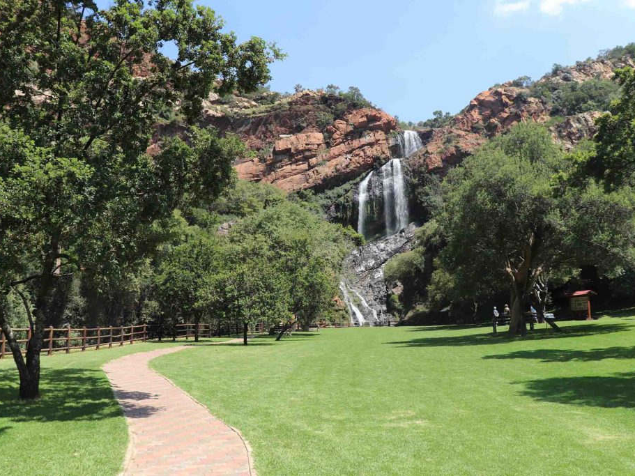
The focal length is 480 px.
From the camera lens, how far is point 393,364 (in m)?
14.4

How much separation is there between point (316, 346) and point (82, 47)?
17.0 metres

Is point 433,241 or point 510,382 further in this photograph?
point 433,241

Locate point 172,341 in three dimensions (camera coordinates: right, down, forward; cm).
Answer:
(-951, 682, 3187)

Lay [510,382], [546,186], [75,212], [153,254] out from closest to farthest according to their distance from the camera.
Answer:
1. [75,212]
2. [510,382]
3. [153,254]
4. [546,186]

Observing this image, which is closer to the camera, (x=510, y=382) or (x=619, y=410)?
(x=619, y=410)

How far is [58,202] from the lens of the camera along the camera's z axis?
326 inches

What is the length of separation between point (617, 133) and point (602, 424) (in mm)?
10773

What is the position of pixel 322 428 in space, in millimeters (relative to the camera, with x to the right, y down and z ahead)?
(73, 2797, 7066)

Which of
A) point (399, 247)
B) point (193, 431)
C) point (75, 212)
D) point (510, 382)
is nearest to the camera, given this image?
point (193, 431)

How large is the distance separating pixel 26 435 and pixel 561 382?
31.9 ft

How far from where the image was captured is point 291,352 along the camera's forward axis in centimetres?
2033

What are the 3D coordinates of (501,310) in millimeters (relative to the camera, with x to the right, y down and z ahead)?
(18891, 7444, 49219)

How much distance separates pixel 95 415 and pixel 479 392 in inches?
282

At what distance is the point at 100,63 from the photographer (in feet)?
34.5

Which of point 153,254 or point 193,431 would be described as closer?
point 193,431

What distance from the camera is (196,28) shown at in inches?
423

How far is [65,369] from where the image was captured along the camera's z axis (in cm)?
1512

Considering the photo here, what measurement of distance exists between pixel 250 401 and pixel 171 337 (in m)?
30.0

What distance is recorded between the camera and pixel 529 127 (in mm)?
27984

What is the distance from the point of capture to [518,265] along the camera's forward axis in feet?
101

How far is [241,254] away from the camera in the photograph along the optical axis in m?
39.0

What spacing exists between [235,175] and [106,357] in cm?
1142
